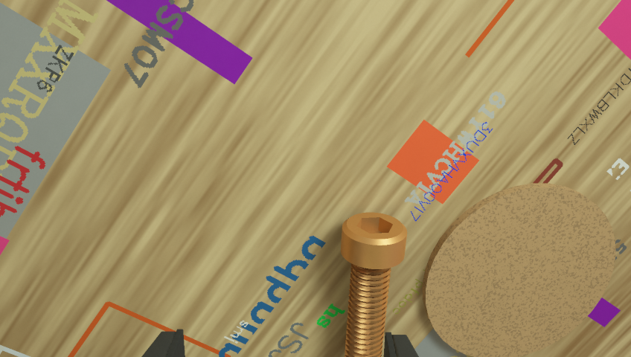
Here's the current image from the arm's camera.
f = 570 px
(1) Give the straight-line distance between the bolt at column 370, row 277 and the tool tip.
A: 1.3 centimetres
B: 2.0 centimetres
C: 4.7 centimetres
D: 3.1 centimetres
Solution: C
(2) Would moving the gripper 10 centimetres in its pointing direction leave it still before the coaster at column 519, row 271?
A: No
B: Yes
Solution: A
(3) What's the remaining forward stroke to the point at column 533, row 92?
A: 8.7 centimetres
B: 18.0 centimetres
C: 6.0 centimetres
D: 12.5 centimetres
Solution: C
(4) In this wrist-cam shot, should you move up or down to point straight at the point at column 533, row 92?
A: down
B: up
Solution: B
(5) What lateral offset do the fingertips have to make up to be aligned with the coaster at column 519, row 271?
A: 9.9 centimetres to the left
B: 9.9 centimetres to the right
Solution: B
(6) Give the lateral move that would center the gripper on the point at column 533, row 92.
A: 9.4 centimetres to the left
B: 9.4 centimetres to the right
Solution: B
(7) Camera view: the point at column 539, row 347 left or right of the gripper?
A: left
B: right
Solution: B
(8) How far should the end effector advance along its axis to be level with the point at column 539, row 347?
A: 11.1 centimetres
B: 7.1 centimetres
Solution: B
